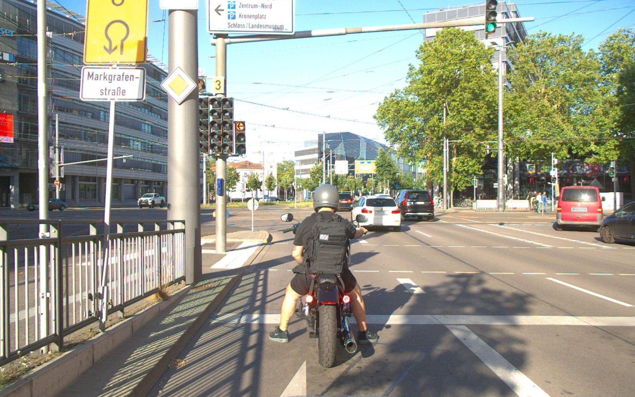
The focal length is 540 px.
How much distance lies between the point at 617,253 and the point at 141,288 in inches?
549

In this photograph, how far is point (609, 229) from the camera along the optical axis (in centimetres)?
1900

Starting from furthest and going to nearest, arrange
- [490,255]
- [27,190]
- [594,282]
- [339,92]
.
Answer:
[27,190] > [339,92] > [490,255] > [594,282]

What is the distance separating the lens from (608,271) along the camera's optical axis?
11352 mm

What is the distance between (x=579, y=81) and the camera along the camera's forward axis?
60.2 m

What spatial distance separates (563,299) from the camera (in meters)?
8.25

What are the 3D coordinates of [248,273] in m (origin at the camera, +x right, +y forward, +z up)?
(-1.33, 10.49, -1.38)

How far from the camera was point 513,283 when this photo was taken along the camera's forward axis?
9.75m

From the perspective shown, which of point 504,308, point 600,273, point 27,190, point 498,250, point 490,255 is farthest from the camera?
point 27,190

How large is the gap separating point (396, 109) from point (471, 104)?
8930mm

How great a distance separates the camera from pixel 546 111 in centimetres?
5911

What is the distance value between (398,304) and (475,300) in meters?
1.27

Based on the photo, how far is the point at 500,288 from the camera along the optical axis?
9132 mm

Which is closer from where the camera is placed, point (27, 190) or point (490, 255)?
point (490, 255)

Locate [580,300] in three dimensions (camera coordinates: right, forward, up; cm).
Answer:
(400, 827, -148)

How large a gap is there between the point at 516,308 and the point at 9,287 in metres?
6.33

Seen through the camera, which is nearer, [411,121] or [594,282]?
[594,282]

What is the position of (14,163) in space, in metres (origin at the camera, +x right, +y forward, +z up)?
(-37.51, 67.67, 4.17)

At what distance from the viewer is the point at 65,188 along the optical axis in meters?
76.7

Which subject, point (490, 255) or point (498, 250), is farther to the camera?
point (498, 250)

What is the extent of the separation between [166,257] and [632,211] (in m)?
16.8

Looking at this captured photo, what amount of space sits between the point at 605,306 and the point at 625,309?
0.28 metres

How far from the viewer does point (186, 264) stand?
329 inches
